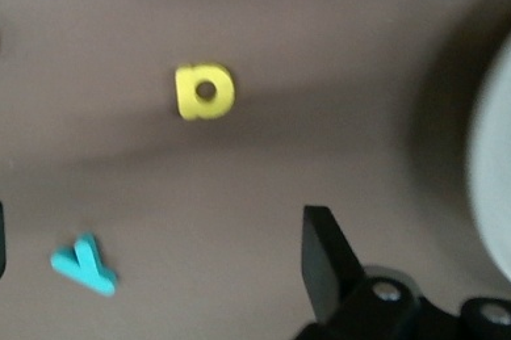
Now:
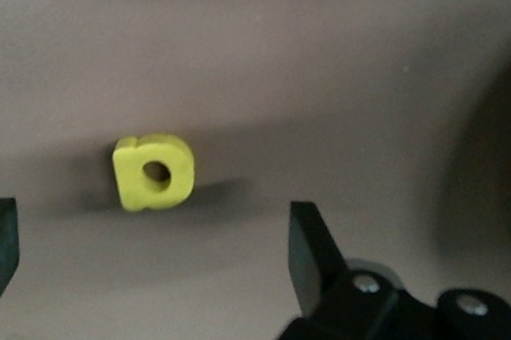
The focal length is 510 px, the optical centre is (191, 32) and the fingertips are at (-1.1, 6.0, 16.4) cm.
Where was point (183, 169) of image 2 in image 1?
[225, 87]
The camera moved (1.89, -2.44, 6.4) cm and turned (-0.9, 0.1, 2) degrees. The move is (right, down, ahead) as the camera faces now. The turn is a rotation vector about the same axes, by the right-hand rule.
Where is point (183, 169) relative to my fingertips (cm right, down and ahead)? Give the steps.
In image 1: (225, 87)
Lens distortion: small
Corrected for the turn = (225, 87) rotated by (0.9, -0.1, -2) degrees = (226, 78)
Parallax in y = 78 - 169 = -91 px
Pixels from centre = 78 - 32 = 46 px
Depth = (focal length * move down - pixels from centre * move ahead) / parallax = (510 * (-2.44) - 46 * 6.4) / (-91) = (-1244.4 - 294.4) / (-91) = -1538.8 / (-91) = 16.9 cm
Right of the camera = (x - centre x) * depth / focal length = (183 - 191) * 16.9 / 510 = -0.3 cm
Down from the camera = (y - centre y) * depth / focal length = (169 - 32) * 16.9 / 510 = 4.5 cm
Offset = (right, down, depth) - fingertips = (-0.3, 4.5, 16.9) - (-1.1, 6.0, 16.4) = (0.8, -1.5, 0.5) cm
Between the fingers? maybe
